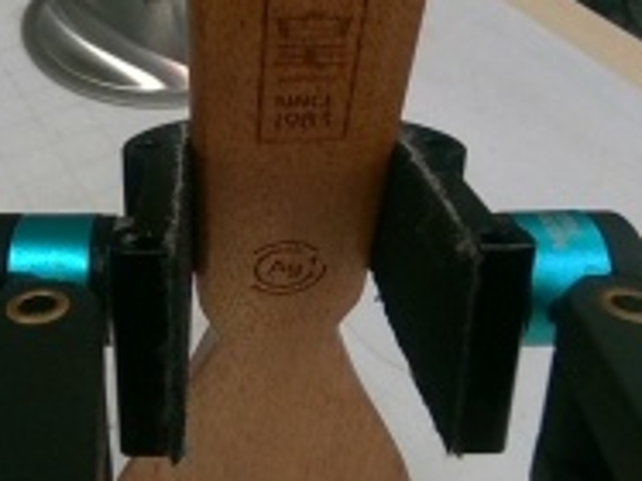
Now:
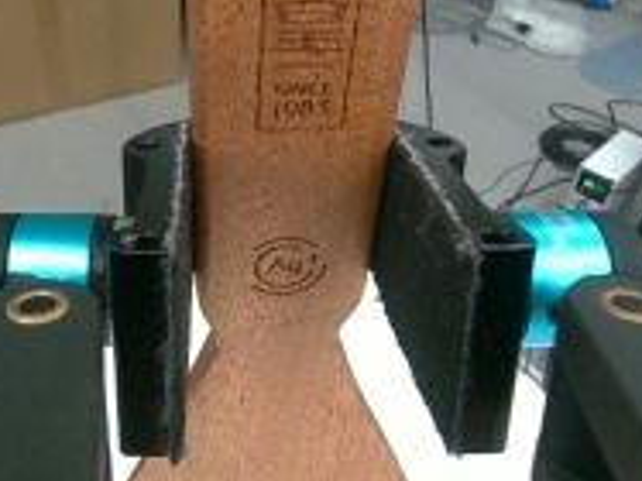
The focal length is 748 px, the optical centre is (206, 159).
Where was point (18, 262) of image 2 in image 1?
on the gripper
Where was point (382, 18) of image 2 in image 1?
moved
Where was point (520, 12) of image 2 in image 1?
out of view
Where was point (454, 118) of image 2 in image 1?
out of view
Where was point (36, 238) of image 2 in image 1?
on the gripper
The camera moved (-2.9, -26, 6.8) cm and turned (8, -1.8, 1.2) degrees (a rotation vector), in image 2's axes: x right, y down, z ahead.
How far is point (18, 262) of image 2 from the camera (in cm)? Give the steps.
Match in image 1: it moves with the camera, so can't triangulate
Depth by eye ≈ 8.4 cm
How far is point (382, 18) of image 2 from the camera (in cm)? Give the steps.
Match in image 1: it moved, so can't triangulate
Depth by eye ≈ 8.8 cm
